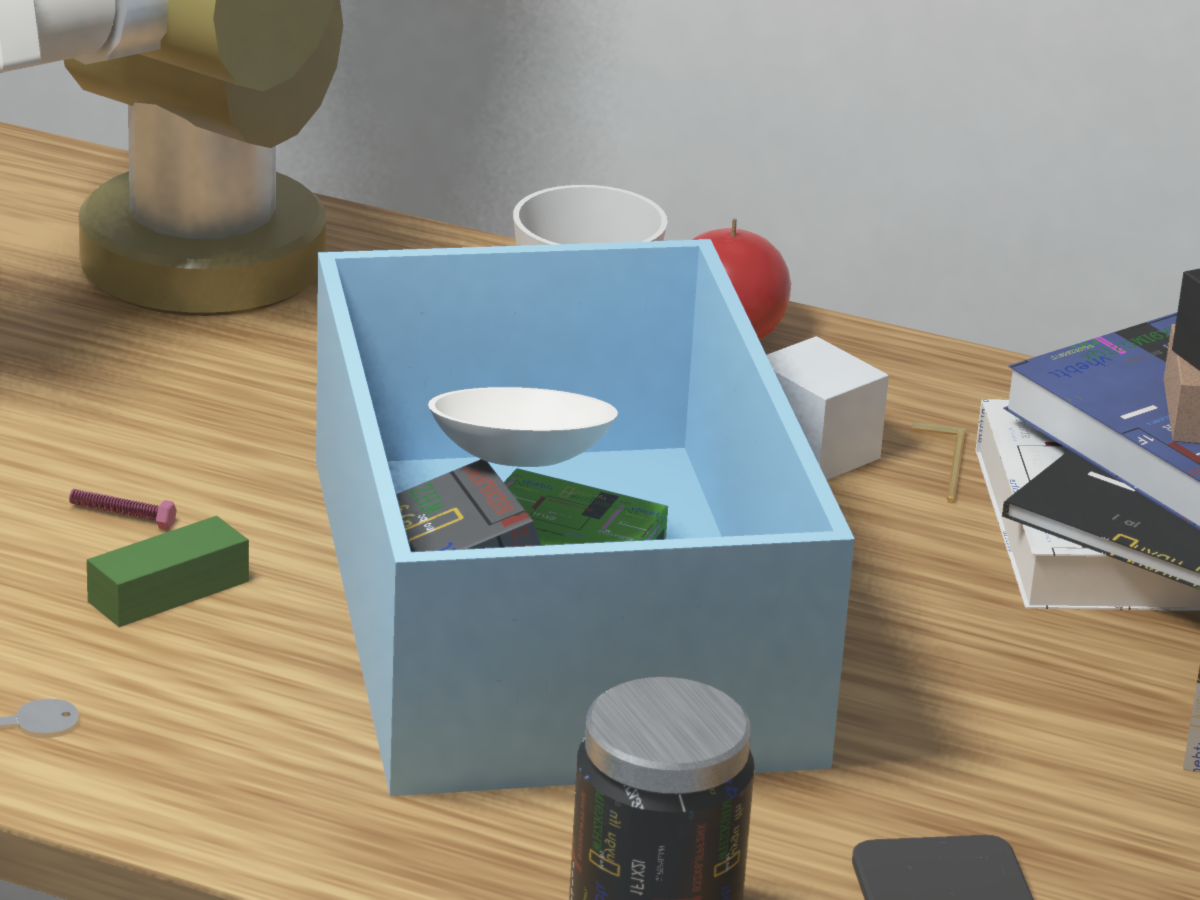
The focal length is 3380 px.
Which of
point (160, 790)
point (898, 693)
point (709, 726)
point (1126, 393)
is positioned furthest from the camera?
point (1126, 393)

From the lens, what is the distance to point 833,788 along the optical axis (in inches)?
59.42

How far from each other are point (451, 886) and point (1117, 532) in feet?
1.32

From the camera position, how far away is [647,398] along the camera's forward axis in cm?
175.2

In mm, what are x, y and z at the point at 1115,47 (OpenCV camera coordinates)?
(314, -245, 2063)

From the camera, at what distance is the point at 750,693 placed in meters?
1.50

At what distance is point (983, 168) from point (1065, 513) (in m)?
0.52

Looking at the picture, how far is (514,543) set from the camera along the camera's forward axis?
1.55 meters

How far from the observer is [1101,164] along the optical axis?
2.10 m

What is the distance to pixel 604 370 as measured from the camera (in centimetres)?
173.9

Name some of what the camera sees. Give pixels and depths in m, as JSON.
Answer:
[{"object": "key", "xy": [44, 718], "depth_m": 1.521}, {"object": "jar", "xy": [662, 794], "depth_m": 1.345}]

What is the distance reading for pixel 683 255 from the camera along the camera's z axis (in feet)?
5.63

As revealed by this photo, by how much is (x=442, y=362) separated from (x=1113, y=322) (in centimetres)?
58.9

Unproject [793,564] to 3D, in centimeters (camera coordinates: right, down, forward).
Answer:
(8.4, 5.0, 146.5)

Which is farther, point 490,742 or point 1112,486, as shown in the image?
point 1112,486

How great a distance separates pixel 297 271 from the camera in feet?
6.22

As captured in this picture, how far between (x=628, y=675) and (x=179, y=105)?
0.52m

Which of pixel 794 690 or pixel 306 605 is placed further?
pixel 306 605
